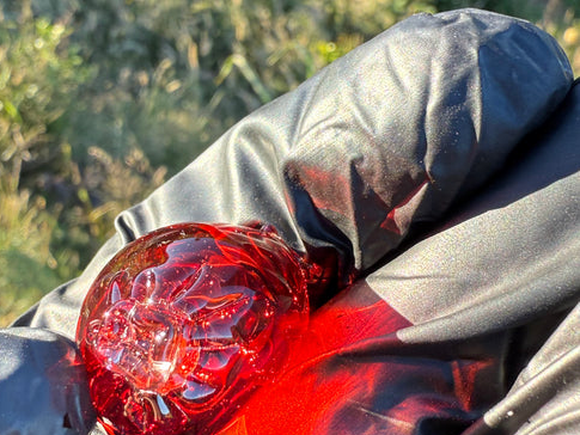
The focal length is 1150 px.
Question: How wide is the red glass pendant @ (x=189, y=331) where the fingers would close on it? Give it in inches.
Answer: 0.9 in

